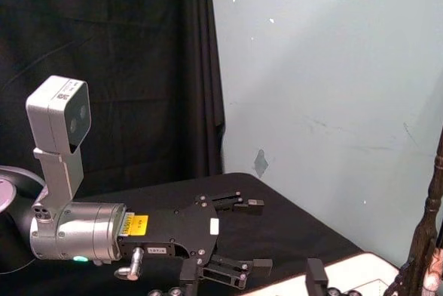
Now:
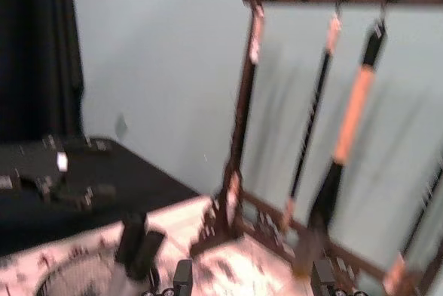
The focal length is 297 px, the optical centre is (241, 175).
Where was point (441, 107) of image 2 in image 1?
out of view
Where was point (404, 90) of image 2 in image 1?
out of view
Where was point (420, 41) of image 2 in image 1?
out of view
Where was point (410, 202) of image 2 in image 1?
out of view
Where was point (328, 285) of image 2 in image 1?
on the gripper
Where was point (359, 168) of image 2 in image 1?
out of view
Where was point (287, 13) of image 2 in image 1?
out of view
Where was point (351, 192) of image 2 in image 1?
out of view
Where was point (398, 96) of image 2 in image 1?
out of view
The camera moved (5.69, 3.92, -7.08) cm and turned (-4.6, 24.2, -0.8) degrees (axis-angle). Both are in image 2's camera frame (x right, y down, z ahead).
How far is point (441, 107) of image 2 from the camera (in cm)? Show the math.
Match in image 1: out of view, so can't triangulate
Depth by eye ≈ 39.0 cm
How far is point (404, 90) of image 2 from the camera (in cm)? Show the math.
Match in image 1: out of view, so can't triangulate
Depth by eye ≈ 41.5 cm
